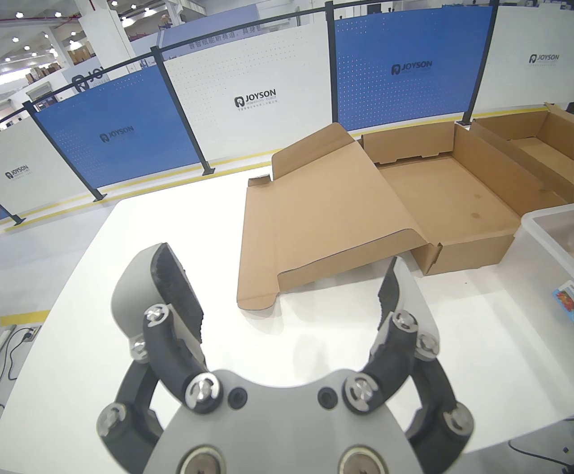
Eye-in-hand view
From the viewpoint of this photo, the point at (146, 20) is 237.9 centimetres away.
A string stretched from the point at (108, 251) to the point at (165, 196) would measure 19.3 centimetres.
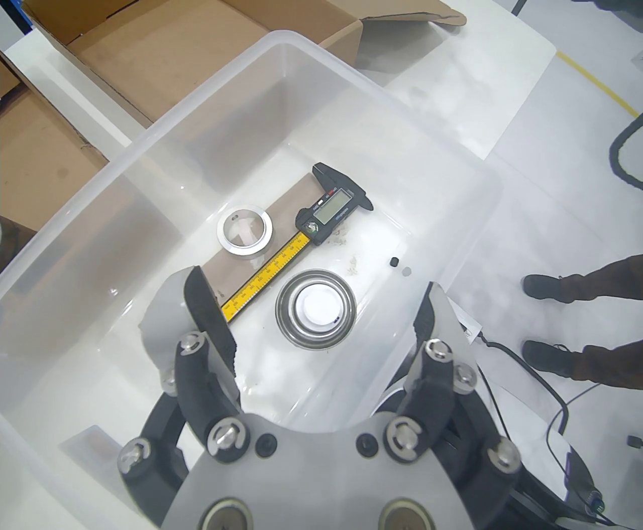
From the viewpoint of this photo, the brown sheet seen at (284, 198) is 24.1 centimetres away.
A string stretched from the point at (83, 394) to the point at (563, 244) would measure 165.1 centimetres.
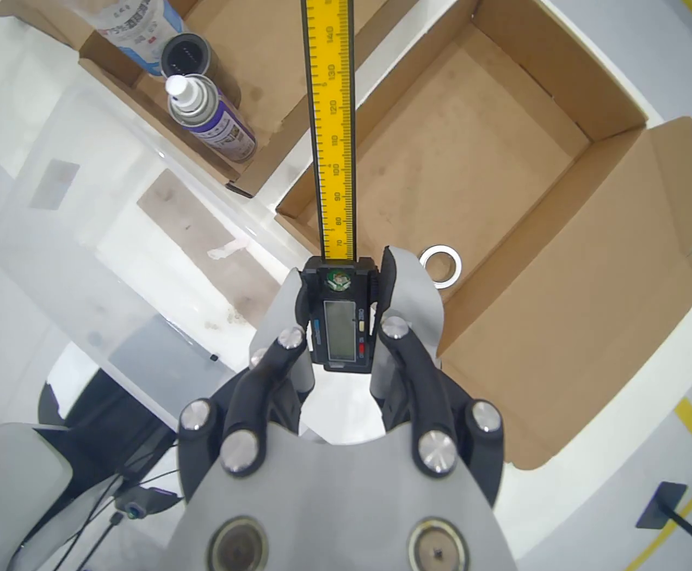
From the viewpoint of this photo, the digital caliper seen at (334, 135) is 9.5 centimetres away.
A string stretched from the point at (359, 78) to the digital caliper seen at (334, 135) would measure 25.6 centimetres.
